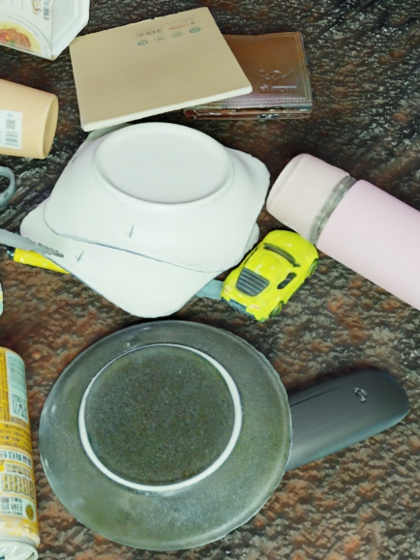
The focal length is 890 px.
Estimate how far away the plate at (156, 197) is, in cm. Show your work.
Endpoints: (53, 187), (255, 240)
Physical size ≈ 16.7 cm
Apparent size = sqrt((255 - 53)^2 + (240 - 187)^2) = 209 px
Distance = focal length * physical size / apparent size = 890 * 16.7 / 209 = 71.1 cm
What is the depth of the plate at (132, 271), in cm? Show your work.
Endpoints: (20, 223), (195, 296)
Physical size ≈ 15.6 cm
Apparent size = sqrt((195 - 20)^2 + (296 - 223)^2) = 190 px
Distance = focal length * physical size / apparent size = 890 * 15.6 / 190 = 73.1 cm
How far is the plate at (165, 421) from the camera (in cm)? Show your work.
Endpoints: (37, 435), (293, 435)
Physical size ≈ 17.8 cm
Apparent size = 293 - 37 = 256 px
Distance = focal length * physical size / apparent size = 890 * 17.8 / 256 = 61.9 cm
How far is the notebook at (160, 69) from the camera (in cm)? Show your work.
Endpoints: (75, 88), (231, 50)
Physical size ≈ 15.0 cm
Apparent size = sqrt((231 - 75)^2 + (88 - 50)^2) = 161 px
Distance = focal length * physical size / apparent size = 890 * 15.0 / 161 = 82.9 cm
